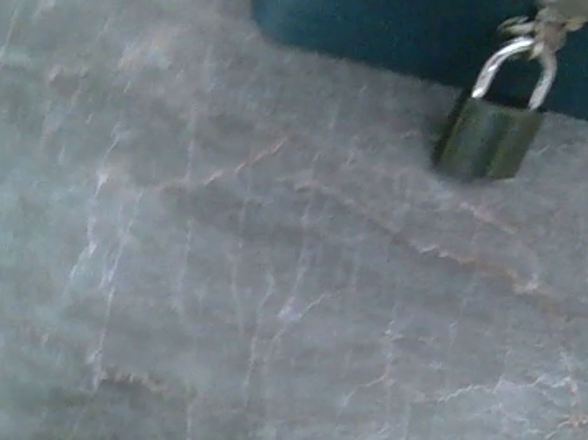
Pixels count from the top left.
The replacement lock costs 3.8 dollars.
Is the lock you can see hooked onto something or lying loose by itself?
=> Hooked onto a metal piece
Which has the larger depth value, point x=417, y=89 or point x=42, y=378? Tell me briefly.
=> As for point x=417, y=89 and point x=42, y=378, the farther away is point x=417, y=89.
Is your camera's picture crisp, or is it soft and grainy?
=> Soft and grainy
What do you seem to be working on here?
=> Possibly handling a padlock; unclear
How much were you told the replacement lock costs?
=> 3.8 dollars
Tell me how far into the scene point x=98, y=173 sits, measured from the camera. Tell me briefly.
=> Point x=98, y=173 sits 20.0 cm from the camera.
